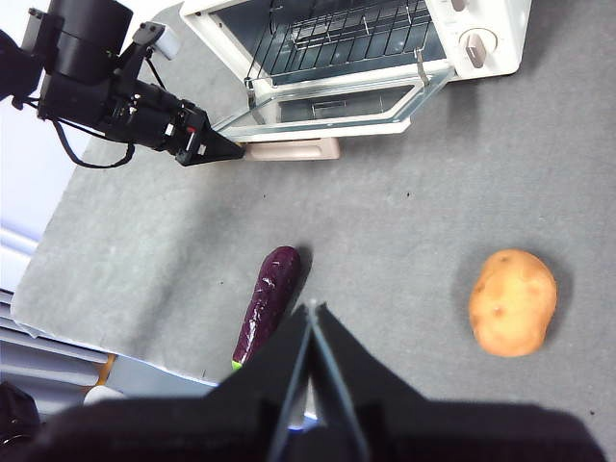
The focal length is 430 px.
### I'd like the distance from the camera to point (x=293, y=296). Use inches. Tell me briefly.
Estimated at 20.5 inches.

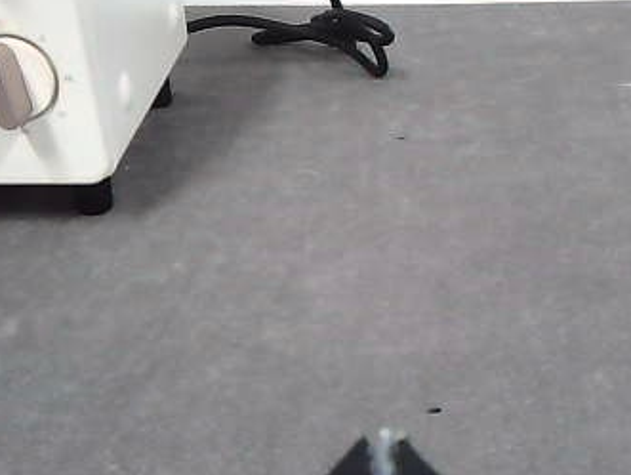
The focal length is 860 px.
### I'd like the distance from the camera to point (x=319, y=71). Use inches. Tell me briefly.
Estimated at 24.6 inches.

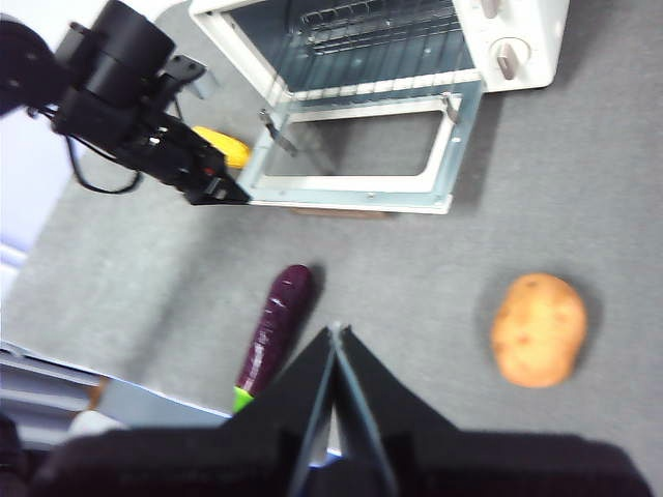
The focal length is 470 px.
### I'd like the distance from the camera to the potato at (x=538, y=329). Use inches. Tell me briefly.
Estimated at 13.9 inches.

